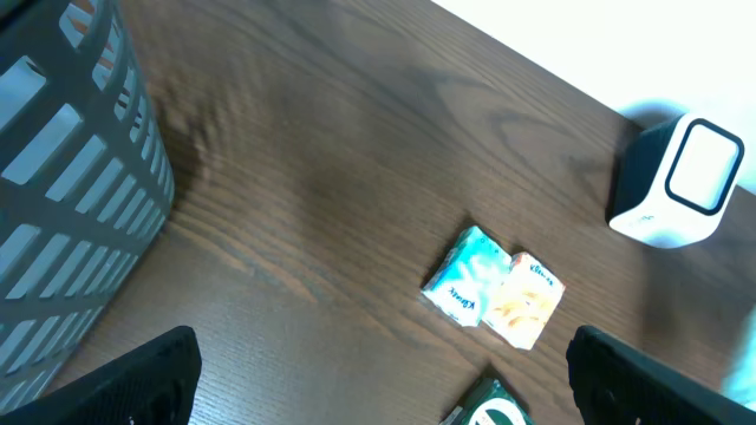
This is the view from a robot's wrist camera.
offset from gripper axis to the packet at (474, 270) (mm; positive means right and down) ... [81, 119]
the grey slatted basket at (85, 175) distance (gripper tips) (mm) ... 146
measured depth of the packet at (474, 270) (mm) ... 332
